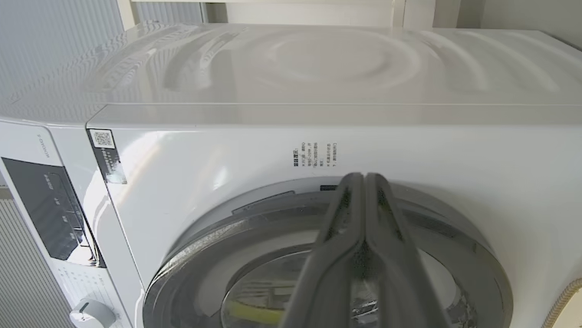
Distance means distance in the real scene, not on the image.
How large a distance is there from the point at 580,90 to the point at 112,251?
59.7cm

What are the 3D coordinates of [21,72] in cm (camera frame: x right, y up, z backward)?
(-87.8, 30.3, -133.0)

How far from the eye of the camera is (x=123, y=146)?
40.5 centimetres

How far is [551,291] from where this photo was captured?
450 millimetres

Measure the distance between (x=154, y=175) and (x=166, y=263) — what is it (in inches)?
3.67

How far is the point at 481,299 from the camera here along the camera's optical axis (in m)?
0.40

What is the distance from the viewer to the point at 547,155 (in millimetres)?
344

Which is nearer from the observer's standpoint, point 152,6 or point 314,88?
point 314,88

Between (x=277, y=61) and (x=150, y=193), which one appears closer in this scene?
(x=150, y=193)

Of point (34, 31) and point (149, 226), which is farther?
point (34, 31)

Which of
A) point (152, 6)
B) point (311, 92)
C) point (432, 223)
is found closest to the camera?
point (432, 223)

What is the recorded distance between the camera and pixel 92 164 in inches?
16.85

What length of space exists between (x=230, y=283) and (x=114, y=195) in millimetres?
166

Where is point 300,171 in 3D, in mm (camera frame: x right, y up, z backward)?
(12, -8, -390)

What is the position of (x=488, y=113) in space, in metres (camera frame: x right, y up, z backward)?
(0.203, 0.050, -0.355)

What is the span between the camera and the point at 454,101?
0.38m

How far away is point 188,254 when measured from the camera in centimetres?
41.6

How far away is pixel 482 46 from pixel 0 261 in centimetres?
209.5

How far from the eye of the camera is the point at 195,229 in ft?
1.40

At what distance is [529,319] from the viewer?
48.6 cm

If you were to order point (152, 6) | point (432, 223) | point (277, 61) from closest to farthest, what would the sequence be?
point (432, 223) < point (277, 61) < point (152, 6)

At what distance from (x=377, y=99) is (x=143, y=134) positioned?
24.1 cm

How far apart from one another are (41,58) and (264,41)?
1.05m
